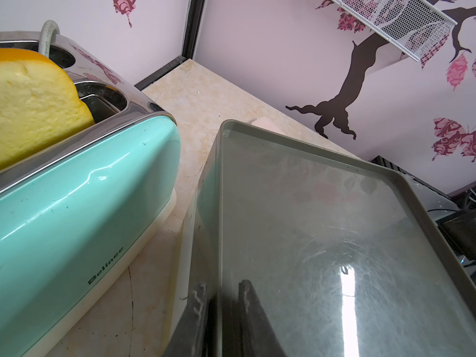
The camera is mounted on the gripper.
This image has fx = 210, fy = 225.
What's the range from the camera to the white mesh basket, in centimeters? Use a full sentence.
Measured from the camera, the white mesh basket is 49.0 cm away.
